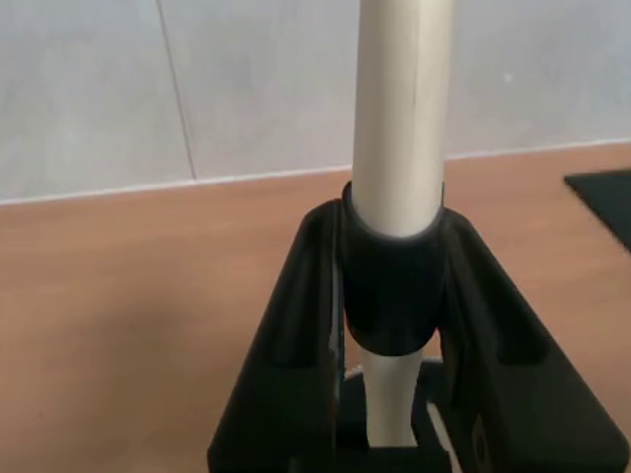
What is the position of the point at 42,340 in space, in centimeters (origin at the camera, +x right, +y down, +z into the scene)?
(-24.9, 9.5, 45.2)

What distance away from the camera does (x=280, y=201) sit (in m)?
0.620

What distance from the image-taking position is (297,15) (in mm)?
528

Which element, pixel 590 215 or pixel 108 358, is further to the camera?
pixel 590 215

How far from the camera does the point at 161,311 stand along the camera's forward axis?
19.07 inches

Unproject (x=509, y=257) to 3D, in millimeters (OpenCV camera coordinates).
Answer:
(234, 26, 562)

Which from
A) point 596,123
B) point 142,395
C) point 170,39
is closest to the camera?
point 142,395

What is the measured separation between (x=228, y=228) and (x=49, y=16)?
274mm

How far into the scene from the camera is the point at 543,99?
68.2 cm

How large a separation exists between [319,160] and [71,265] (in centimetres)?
33.2

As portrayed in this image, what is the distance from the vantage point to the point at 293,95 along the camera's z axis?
0.594 metres

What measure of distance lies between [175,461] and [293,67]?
1.409 feet

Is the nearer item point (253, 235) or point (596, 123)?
point (253, 235)

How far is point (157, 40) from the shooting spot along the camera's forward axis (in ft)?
1.704

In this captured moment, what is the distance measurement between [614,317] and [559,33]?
37.4 cm

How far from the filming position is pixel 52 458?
1.229ft

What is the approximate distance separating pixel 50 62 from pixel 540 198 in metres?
0.619

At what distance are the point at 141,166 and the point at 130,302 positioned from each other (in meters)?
0.207

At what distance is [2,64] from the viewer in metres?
0.506

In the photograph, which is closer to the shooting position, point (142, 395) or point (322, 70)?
point (142, 395)

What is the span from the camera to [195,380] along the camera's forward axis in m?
0.429

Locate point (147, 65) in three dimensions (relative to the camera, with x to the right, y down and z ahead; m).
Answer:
(-0.182, -0.186, 0.535)

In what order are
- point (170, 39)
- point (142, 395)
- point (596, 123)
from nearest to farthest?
1. point (142, 395)
2. point (170, 39)
3. point (596, 123)
